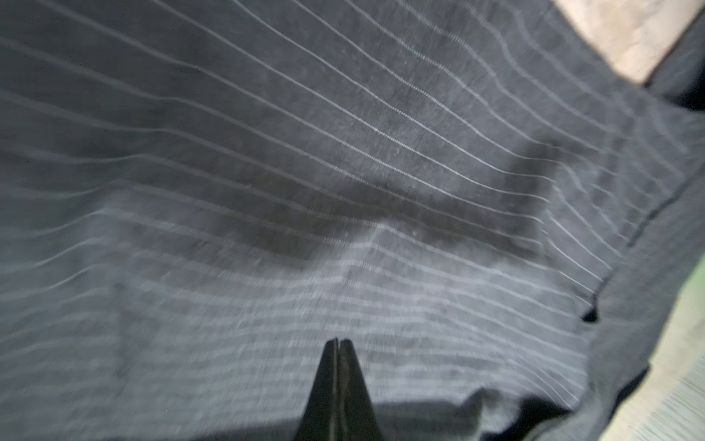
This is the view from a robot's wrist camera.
the spot at pixel 95,106 observed depth:
8.6 cm
more distant of the spot at pixel 408,193 / the spot at pixel 212,96:
the spot at pixel 408,193
depth of the spot at pixel 512,279:
15.9 cm
